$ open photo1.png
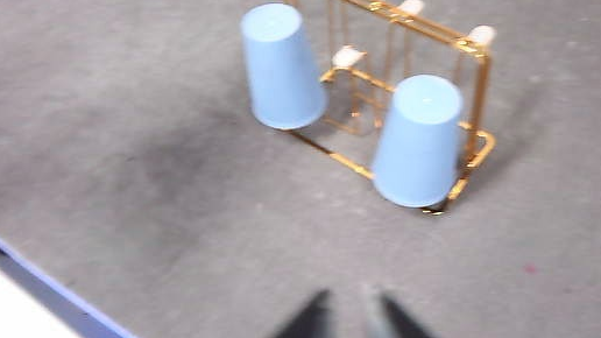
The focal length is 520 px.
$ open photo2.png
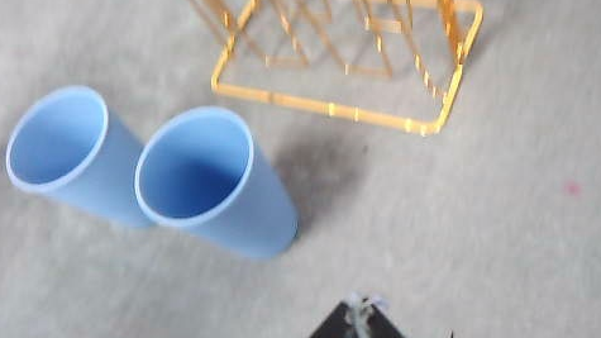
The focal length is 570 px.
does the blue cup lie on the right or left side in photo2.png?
left

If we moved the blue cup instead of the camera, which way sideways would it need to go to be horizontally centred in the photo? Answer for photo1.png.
left

